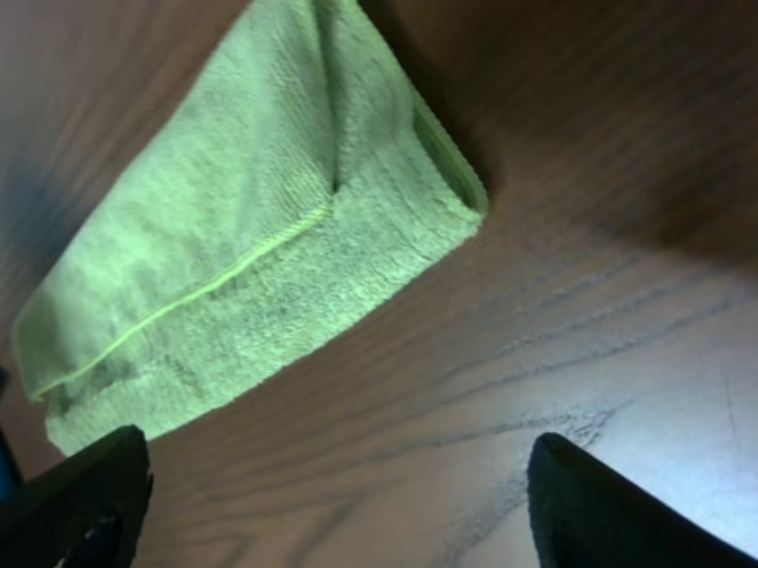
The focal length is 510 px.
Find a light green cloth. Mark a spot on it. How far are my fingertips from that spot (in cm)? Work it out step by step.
Where the fingertips would meet: at (333, 469), depth: about 9.5 cm
Light green cloth: at (299, 194), depth: about 17.4 cm
Ahead = object depth - fingertip depth = 17.4 - 9.5 = 7.9 cm
Right of the fingertips: about -1.2 cm
Down from the fingertips: about -6.4 cm
Total distance = sqrt(ahead^2 + right^2 + down^2) = sqrt(7.9^2 + (-1.2)^2 + (-6.4)^2) = 10.2 cm
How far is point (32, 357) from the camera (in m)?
0.332
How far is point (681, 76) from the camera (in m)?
0.122
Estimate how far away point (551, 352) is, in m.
0.153
